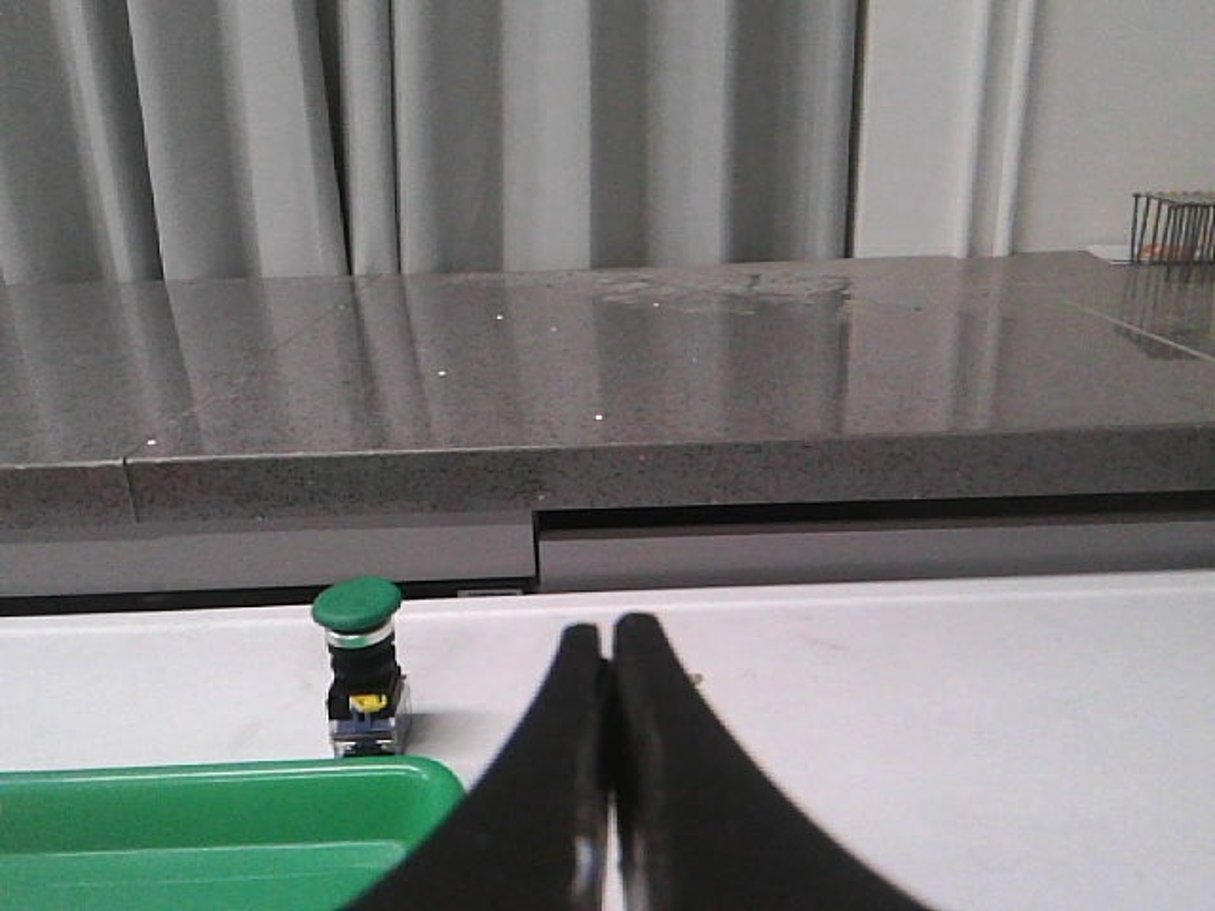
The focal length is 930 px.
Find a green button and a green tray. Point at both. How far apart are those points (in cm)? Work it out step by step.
Green button: pixel (355, 606), depth: about 40.8 cm
Green tray: pixel (293, 836), depth: about 38.0 cm
Offset across the image: about 8.9 cm
Depth offset = 40.8 - 38.0 = 2.8 cm
Total distance = sqrt(offset across the image^2 + depth offset^2) = sqrt(8.9^2 + 2.8^2) = 9.3 cm
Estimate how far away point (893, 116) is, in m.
1.061
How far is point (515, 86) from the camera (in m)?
1.089
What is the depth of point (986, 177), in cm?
107.4
